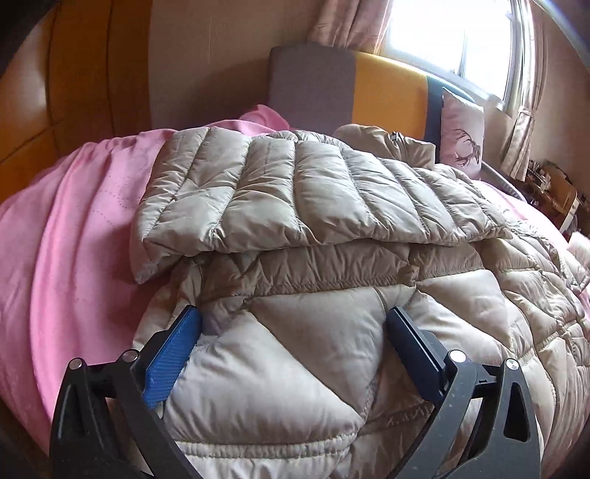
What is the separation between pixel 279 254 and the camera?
0.398ft

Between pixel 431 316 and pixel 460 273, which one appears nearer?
pixel 431 316

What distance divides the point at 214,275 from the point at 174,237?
0.031 metres

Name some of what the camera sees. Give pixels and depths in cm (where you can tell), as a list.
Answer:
- padded grey-and-yellow headboard (346, 88): 79.8 cm
- pale deer-print pillow (462, 138): 76.0 cm
- pink quilted bedspread (66, 235)

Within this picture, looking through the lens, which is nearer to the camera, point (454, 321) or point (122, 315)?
point (454, 321)

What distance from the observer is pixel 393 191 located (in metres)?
0.152

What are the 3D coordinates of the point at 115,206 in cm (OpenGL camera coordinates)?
(-22.3, 5.0, -21.6)

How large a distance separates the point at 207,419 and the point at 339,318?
0.074 meters

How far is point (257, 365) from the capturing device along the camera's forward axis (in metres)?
0.085

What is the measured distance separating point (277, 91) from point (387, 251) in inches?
38.11

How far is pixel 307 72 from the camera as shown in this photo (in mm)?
773

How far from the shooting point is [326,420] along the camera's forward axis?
68 mm

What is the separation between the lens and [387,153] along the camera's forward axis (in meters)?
0.274

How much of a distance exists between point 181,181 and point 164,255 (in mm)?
66

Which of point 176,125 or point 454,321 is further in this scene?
point 176,125

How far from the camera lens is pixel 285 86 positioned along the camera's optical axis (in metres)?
0.805

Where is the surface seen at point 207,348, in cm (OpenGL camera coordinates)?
(-4.2, -4.8, -9.5)

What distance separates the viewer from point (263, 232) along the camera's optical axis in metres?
0.115
